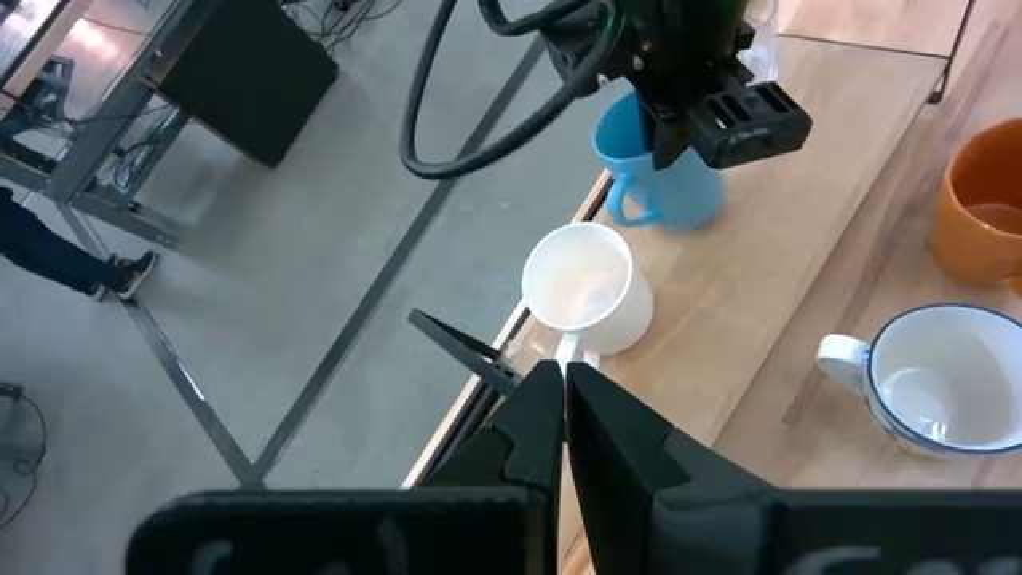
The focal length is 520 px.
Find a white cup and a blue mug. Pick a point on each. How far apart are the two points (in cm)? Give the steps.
White cup: at (586, 294), depth ≈ 37.7 cm
Blue mug: at (676, 192), depth ≈ 39.7 cm
Gap across the image ≈ 10.6 cm
Depth gap = 39.7 - 37.7 = 2.0 cm
Total distance = √(gap across the image² + depth gap²) = √(10.6² + 2.0²) = 10.8 cm
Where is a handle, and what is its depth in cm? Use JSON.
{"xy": [842, 352], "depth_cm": 32.1}
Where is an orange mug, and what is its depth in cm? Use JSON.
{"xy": [978, 226], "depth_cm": 31.8}
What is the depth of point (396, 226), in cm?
194.7
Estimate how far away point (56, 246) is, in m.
2.392
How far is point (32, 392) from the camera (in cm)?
275.5
